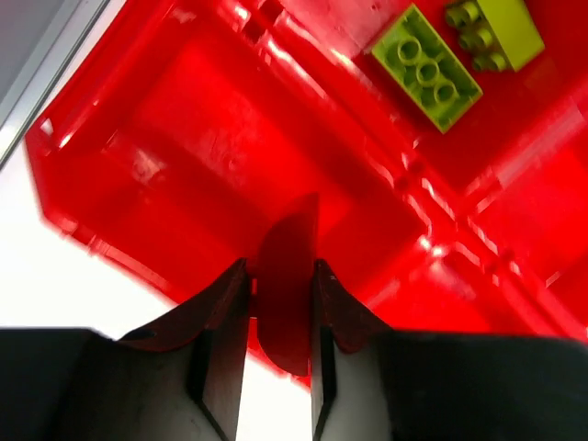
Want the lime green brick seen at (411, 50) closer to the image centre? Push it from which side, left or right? Right.
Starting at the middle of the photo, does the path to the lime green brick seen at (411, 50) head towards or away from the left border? Away from.
